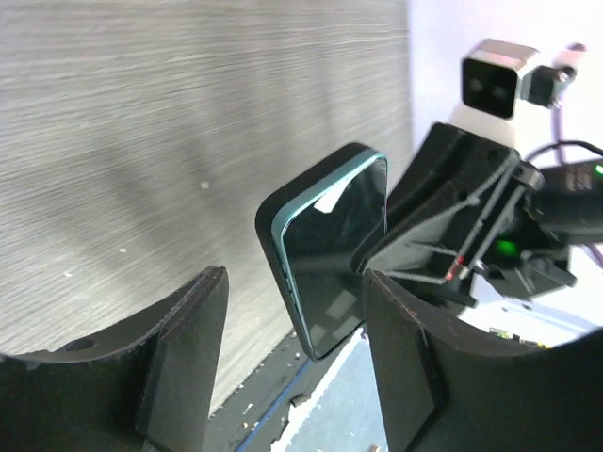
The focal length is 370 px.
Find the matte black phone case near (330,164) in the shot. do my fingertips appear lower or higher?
lower
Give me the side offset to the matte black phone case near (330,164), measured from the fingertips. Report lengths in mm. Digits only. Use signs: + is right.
17
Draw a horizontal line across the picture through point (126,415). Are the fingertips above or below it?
above
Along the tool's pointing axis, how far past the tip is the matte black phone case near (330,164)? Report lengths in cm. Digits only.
5.5
